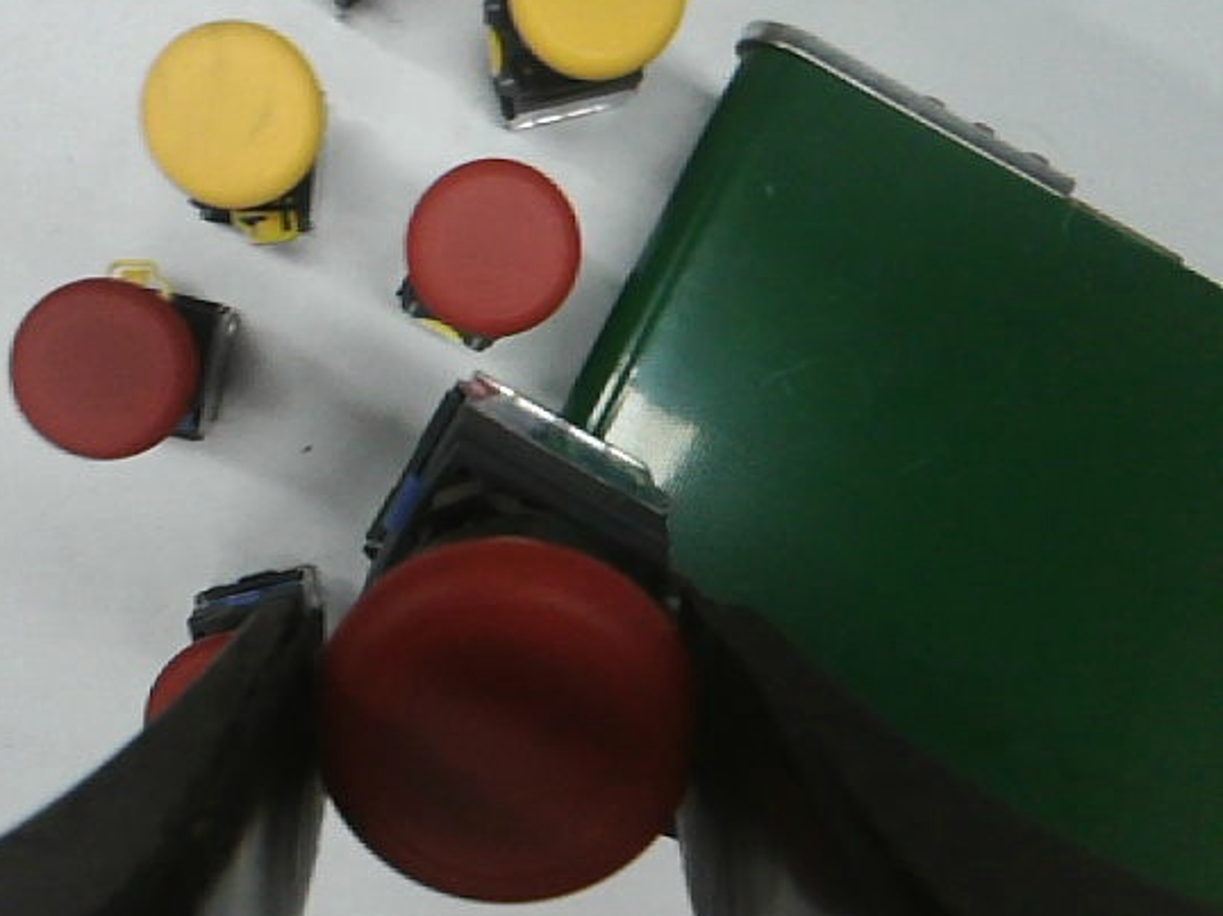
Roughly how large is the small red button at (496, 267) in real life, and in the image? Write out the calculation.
Real size ≈ 3.8 cm
Opposite edges: (480, 160), (506, 335)
Size in the image = √((506 - 480)² + (335 - 160)²) = 177 px
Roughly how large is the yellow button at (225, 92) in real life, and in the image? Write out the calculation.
Real size ≈ 3.8 cm
Opposite edges: (203, 25), (263, 204)
Size in the image = √((263 - 203)² + (204 - 25)²) = 189 px
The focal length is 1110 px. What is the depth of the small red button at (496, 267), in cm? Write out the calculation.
Distance = focal length · real size / size in the image = 1110 · 3.8 / 177 = 23.8 cm
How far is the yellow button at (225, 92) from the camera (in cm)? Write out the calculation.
Distance = focal length · real size / size in the image = 1110 · 3.8 / 189 = 22.3 cm
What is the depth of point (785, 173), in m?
0.248
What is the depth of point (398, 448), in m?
0.317
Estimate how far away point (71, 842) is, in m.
0.073
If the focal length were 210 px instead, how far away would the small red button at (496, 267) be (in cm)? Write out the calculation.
Distance = focal length · real size / size in the image = 210 · 3.8 / 177 = 4.5 cm
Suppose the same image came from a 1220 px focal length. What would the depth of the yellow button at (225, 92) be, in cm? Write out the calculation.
Distance = focal length · real size / size in the image = 1220 · 3.8 / 189 = 24.5 cm
